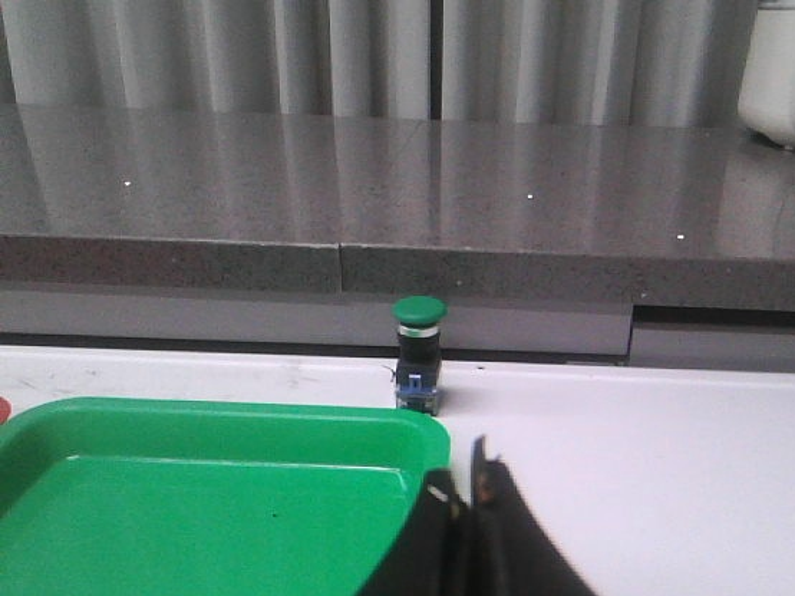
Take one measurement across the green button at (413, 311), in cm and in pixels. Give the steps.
Real size ≈ 3.6 cm
Opposite edges: (392, 311), (447, 311)
Size in the image = 447 - 392 = 55 px
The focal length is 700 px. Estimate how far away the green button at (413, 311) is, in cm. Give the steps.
Distance = focal length × real size / size in the image = 700 × 3.6 / 55 = 45.8 cm
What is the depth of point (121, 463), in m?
0.432
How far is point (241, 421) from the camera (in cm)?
42.8
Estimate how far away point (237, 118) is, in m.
0.989
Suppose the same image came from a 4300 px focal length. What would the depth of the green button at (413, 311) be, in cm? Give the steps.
Distance = focal length × real size / size in the image = 4300 × 3.6 / 55 = 281.5 cm
